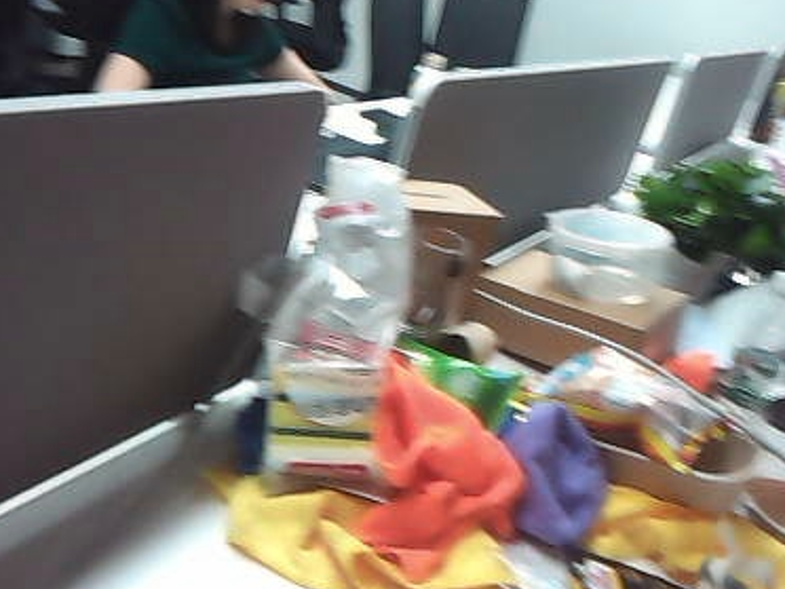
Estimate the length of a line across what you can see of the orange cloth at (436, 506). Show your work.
True span ≈ 15.8 cm
Endpoints: (419, 582), (461, 403)
Span in the image = sqrt((461 - 419)^2 + (582 - 403)^2) = 184 px
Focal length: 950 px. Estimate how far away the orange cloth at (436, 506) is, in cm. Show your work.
Distance = focal length * true span / span in the image = 950 * 15.8 / 184 = 81.6 cm
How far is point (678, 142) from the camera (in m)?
2.479
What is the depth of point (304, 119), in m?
0.887
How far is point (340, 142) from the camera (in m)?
2.019
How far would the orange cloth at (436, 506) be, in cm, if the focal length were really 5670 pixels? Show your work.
Distance = focal length * true span / span in the image = 5670 * 15.8 / 184 = 486.9 cm
